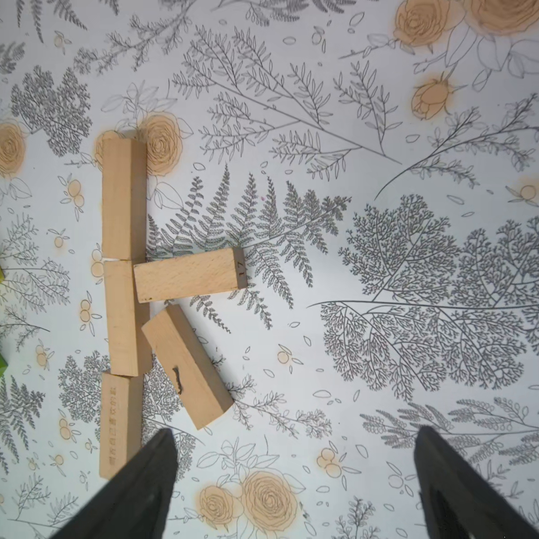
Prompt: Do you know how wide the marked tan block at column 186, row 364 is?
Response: 3.0 centimeters

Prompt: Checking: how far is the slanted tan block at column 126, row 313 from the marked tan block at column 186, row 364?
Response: 5.5 centimeters

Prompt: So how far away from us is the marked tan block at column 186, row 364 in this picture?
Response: 20.0 centimeters

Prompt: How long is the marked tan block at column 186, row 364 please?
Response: 7.5 centimeters

